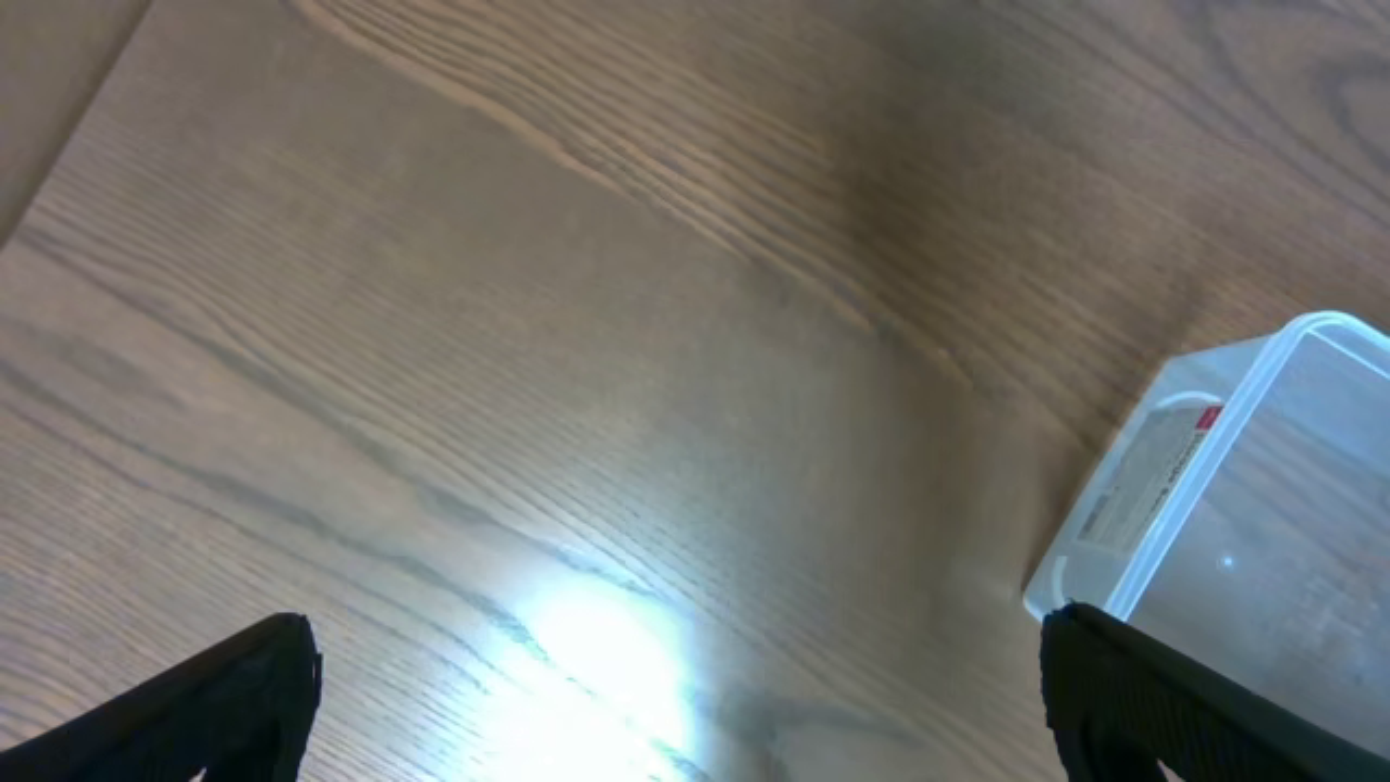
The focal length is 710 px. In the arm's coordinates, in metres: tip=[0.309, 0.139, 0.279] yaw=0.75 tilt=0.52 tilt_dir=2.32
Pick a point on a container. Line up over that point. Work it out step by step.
Container: at (1223, 541)
Where the gripper would land: (695, 490)
Error right in the image: about 0.287 m
Error up in the image: about -0.024 m
Image right, in the arm's axes = (cos(yaw), sin(yaw)) = (cos(0.75), sin(0.75)) = (0.732, 0.682)
Image up, in the arm's axes = (-sin(yaw), cos(yaw)) = (-0.682, 0.732)
Move = error right * image right + error up * image up = 0.287 * (0.732, 0.682) + (-0.024) * (-0.682, 0.732) = (0.226, 0.178) m
Goal = tip + move = (0.309, 0.139) + (0.226, 0.178) = (0.535, 0.317) m
Distance to move = sqrt(0.226^2 + 0.178^2) = 0.288 m
Lined up already (within 0.02 m)? 0.288 >= 0.02, so no
